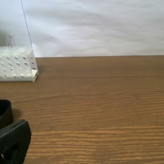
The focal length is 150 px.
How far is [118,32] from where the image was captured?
57.0 centimetres

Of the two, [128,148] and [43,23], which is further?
[43,23]

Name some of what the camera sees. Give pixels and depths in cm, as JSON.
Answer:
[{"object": "white wall", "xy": [139, 27], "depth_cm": 55.1}, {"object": "rack", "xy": [1, 63], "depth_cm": 46.1}]

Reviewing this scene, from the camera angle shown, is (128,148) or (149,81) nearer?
(128,148)

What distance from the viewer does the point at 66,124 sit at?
0.324 m

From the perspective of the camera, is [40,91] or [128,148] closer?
[128,148]

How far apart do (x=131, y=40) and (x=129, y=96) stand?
0.293 meters

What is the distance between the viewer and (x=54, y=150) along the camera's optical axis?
27.6 centimetres

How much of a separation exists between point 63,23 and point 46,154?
455mm

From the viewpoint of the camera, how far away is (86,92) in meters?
0.420

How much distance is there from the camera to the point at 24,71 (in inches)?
18.50

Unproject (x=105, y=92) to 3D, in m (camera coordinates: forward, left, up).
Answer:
(0.411, -0.067, -0.030)

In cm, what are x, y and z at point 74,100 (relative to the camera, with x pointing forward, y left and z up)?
(39.4, 1.8, -4.7)

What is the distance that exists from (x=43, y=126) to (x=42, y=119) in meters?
0.022

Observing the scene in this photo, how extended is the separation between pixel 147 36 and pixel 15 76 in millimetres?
497

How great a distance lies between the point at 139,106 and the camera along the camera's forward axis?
0.354 meters

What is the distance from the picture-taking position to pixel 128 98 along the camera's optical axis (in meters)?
0.383

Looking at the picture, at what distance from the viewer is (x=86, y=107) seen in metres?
0.365
